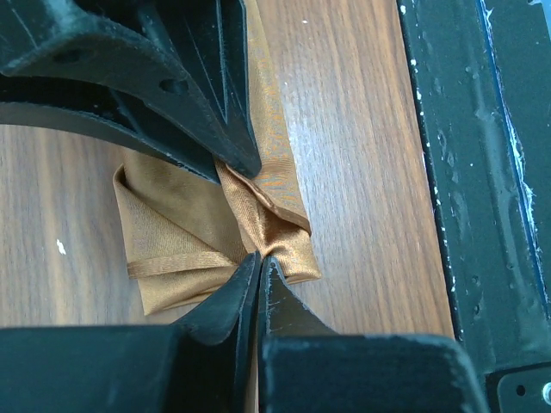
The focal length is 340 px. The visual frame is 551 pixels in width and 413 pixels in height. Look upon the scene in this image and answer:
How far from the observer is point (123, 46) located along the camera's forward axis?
7.1 centimetres

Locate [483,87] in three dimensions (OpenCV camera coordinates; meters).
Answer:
(0.143, -0.086, 0.235)

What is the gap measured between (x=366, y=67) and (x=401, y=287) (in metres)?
0.15

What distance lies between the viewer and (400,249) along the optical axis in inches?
8.34

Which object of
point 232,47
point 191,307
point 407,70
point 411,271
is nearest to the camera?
point 232,47

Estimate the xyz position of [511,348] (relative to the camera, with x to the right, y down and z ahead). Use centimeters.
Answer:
(14.5, 8.7, 20.9)

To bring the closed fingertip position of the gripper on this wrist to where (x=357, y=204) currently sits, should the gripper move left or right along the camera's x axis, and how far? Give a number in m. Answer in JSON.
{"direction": "right", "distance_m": 0.057}

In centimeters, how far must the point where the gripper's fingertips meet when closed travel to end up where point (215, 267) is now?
2.8

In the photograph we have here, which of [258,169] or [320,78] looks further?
[320,78]

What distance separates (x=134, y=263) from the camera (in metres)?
0.16

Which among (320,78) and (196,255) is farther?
(320,78)

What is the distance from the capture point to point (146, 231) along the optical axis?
166 millimetres

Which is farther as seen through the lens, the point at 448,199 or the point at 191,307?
the point at 448,199

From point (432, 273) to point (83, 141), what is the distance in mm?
228

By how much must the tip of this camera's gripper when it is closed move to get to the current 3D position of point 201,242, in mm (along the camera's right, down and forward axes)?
(-30, -8, 15)

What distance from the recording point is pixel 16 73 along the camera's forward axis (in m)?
0.07

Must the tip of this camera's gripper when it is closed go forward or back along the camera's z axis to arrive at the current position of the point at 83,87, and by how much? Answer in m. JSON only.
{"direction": "back", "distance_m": 0.046}

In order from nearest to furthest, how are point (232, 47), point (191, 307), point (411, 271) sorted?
1. point (232, 47)
2. point (191, 307)
3. point (411, 271)

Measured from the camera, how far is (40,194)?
0.19 m

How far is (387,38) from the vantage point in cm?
23.5

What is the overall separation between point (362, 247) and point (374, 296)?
3.0 cm

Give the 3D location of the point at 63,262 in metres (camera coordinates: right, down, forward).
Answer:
(-0.121, 0.030, 0.184)

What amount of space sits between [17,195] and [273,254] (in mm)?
152

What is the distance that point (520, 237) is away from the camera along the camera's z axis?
0.722 ft

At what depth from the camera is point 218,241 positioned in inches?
6.92

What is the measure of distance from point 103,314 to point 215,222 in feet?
0.26

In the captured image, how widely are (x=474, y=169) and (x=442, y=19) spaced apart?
0.11 metres
